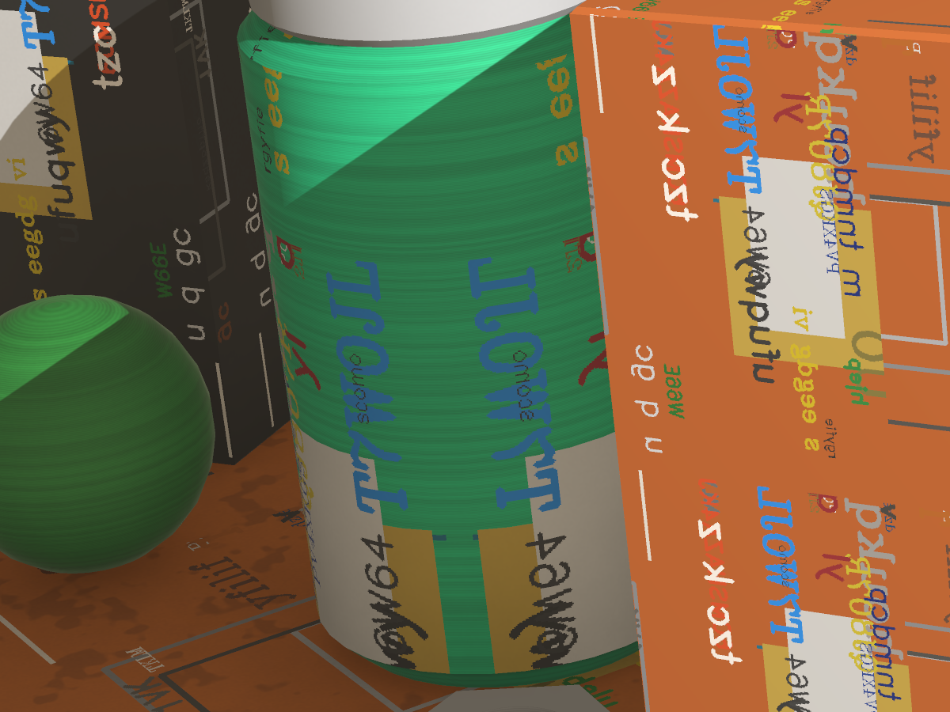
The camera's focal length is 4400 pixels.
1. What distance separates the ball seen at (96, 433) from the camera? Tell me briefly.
About 86.8 centimetres.
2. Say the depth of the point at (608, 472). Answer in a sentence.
It's about 81.6 centimetres away.
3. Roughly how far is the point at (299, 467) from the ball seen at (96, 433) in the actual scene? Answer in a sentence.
That's roughly 5.0 centimetres.
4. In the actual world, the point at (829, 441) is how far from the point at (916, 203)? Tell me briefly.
3.9 centimetres or so.
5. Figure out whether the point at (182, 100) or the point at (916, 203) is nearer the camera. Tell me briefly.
Should be the point at (916, 203).
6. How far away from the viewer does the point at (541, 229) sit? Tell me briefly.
Somewhere near 79.3 centimetres.
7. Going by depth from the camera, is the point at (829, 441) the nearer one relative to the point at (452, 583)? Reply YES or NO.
YES
